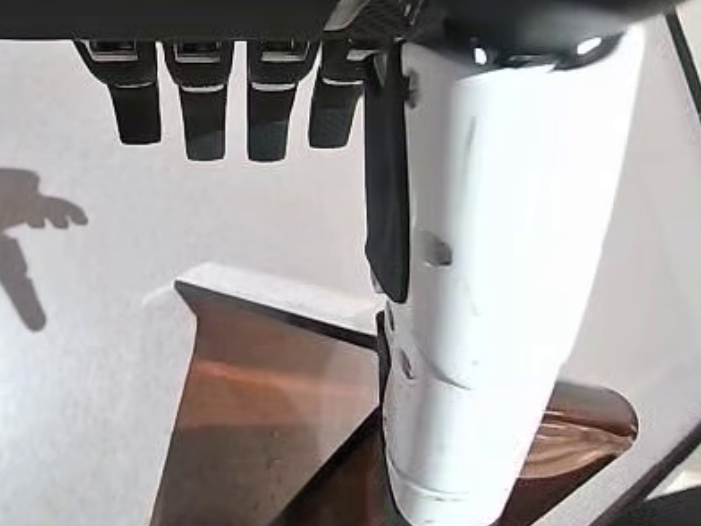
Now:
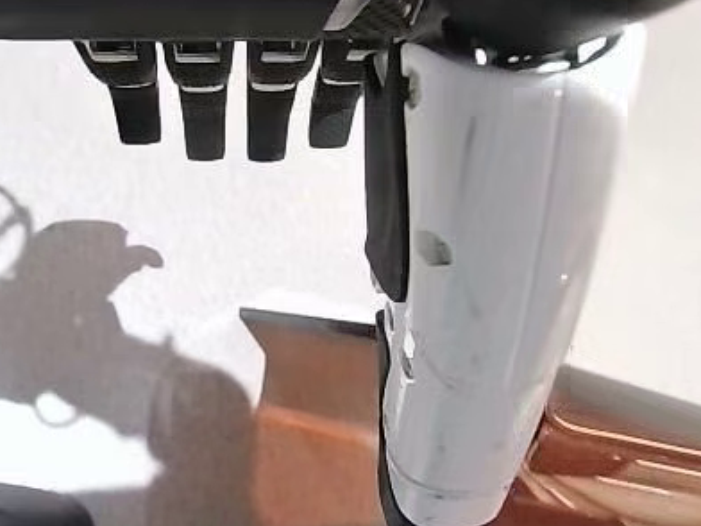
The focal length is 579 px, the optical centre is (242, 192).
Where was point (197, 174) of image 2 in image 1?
[137, 161]
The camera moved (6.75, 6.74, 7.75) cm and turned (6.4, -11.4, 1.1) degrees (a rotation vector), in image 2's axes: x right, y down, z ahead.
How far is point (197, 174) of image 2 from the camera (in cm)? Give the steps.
Match in image 1: (137, 161)
Lens distortion: small
With the camera's turn undone = (137, 161) rotated by (-6.4, 11.4, -1.1) degrees = (253, 227)
Shift in x = 253 − 197 = 56 px
Pixels from centre = 253 − 242 = 11 px
Depth = (focal length × move right − pixels from centre × move ahead) ÷ shift = (579 × 6.75 − 11 × 7.75) ÷ 56 = (3908.25 − 85.25) ÷ 56 = 3823 ÷ 56 = 68.3 cm
